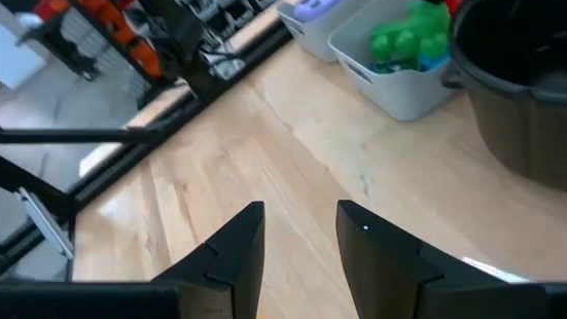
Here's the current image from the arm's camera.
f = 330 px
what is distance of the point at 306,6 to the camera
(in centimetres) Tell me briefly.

About 49.3 centimeters from the camera.

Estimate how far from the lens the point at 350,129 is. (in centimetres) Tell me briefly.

Approximately 42.2 centimeters.

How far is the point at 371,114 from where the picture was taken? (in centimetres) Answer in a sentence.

The point at 371,114 sits about 42.0 centimeters away.

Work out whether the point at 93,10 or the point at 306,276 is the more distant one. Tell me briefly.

Probably the point at 93,10.

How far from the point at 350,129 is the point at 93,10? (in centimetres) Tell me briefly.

Roughly 242.7 centimeters in a straight line.

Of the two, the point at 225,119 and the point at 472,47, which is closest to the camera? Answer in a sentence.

I'd say the point at 472,47.

